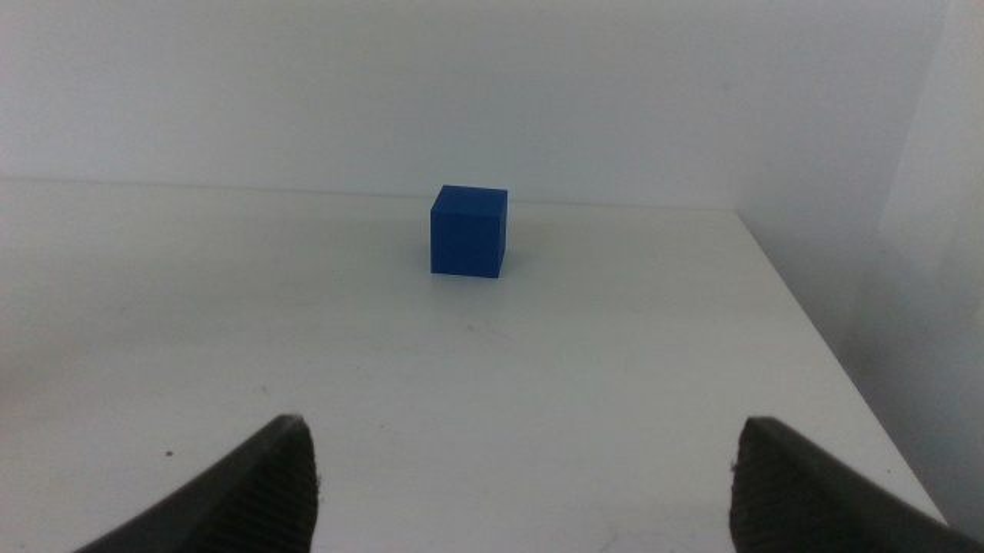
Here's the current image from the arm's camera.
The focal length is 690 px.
Should the end effector go left or right so it's aligned with the blue cube?
A: right
B: left
B
Guess how far the blue cube is from the lens.
A: 49.0 cm
B: 30.0 cm
C: 80.1 cm
D: 130.9 cm
A
